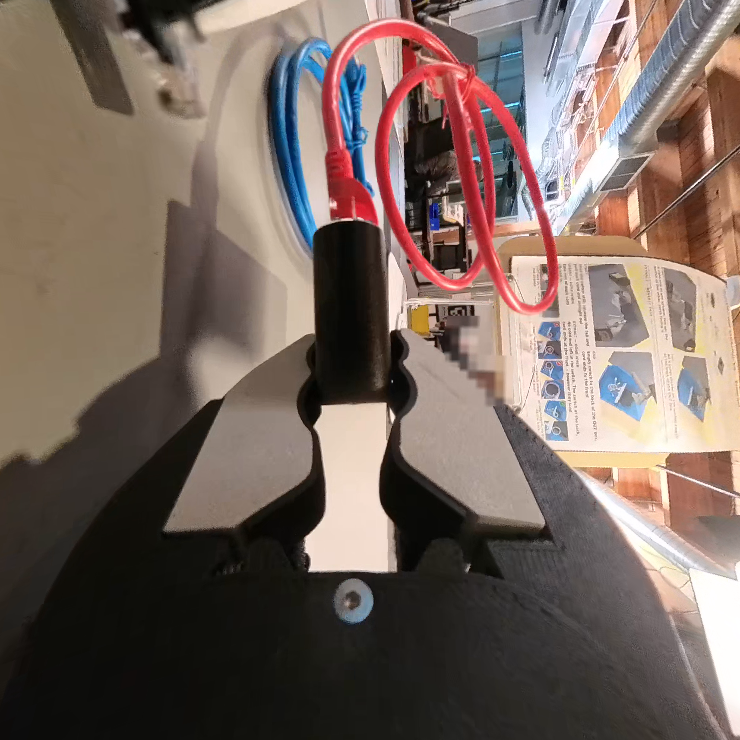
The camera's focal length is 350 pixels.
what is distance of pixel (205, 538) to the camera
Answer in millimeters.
62 millimeters.
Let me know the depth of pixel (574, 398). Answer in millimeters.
497 millimeters.
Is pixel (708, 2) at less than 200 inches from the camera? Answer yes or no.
Yes.
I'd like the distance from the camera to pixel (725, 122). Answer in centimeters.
282.0 centimeters.
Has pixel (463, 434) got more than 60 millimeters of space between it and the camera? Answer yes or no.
Yes.
